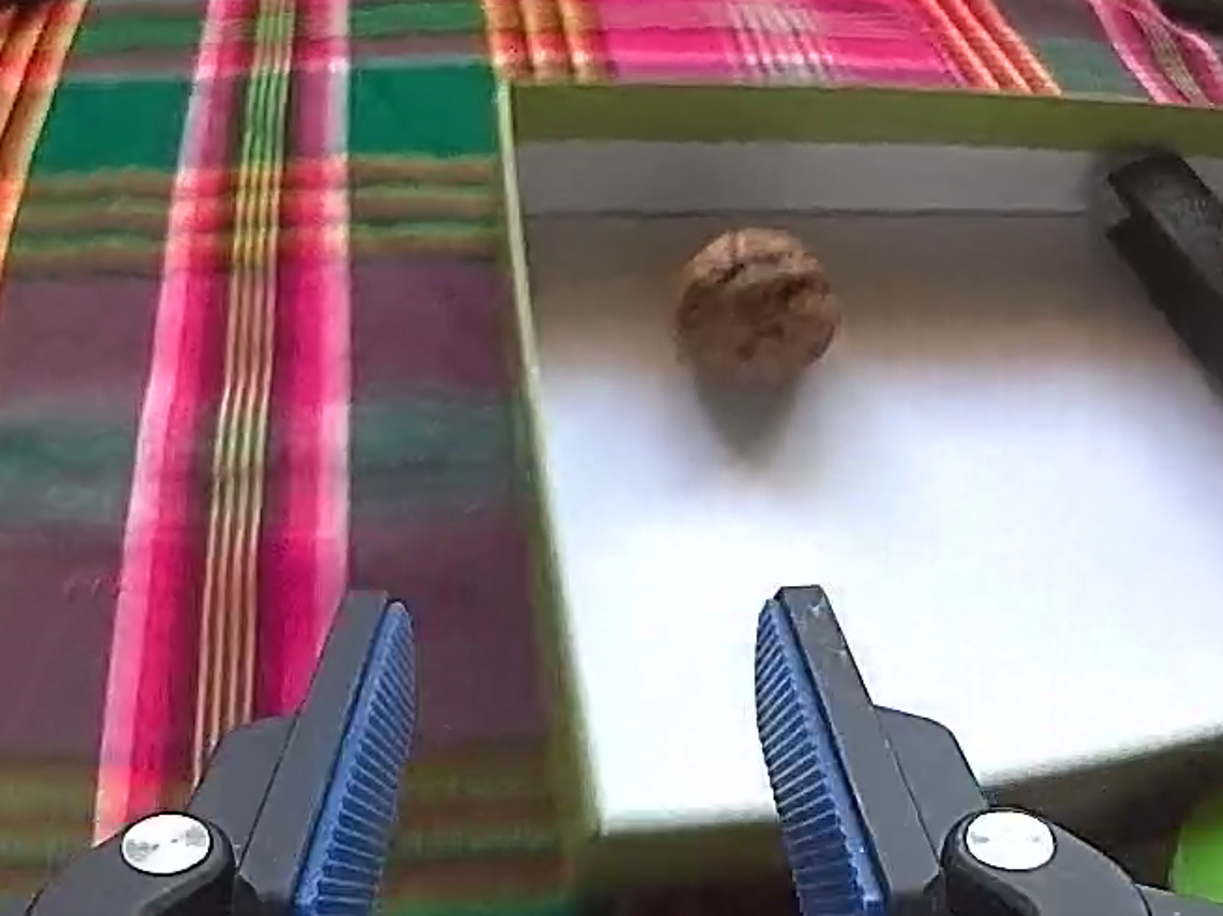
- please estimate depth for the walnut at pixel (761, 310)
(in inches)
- ~7.9 in
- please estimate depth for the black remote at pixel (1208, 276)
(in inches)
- ~8.6 in
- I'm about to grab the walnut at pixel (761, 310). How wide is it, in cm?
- ~3.0 cm
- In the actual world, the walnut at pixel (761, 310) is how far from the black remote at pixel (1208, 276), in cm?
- ~10.4 cm
